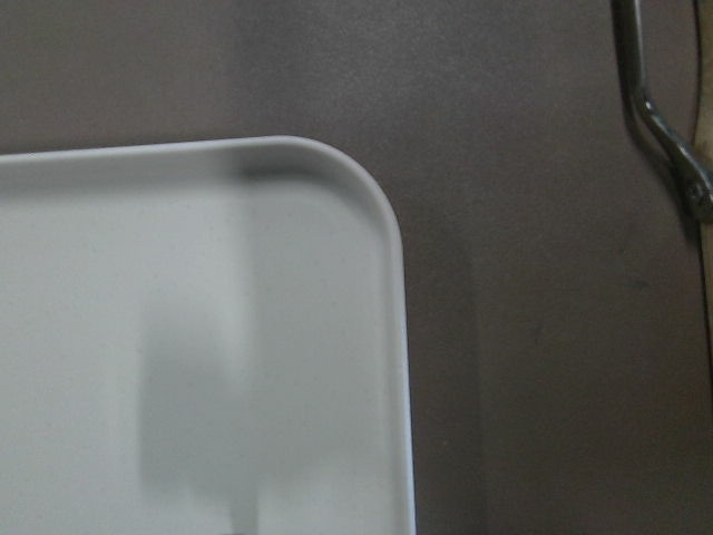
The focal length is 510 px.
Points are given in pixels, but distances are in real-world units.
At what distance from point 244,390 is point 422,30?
4.90 inches

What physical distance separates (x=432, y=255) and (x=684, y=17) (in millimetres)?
102

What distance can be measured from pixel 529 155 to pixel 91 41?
14.5 cm

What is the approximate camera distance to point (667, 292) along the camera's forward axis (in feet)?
0.500

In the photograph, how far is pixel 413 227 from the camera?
0.520 ft

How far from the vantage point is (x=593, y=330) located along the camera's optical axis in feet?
0.505

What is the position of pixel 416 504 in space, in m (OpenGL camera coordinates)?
(0.018, -0.073, -0.157)

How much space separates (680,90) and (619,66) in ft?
0.061

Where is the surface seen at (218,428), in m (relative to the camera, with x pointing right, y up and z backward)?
(-0.043, -0.051, -0.161)

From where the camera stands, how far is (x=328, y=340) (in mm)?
159

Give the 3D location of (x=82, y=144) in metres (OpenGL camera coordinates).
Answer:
(-0.089, 0.039, -0.167)

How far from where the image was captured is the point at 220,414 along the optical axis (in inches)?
6.34

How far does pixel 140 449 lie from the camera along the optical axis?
16.3 centimetres

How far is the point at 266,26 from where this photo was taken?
163 millimetres

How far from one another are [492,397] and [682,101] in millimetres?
104

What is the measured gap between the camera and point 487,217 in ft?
0.514

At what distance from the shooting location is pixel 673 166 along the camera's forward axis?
0.152 m

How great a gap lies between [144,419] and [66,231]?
2.58 inches
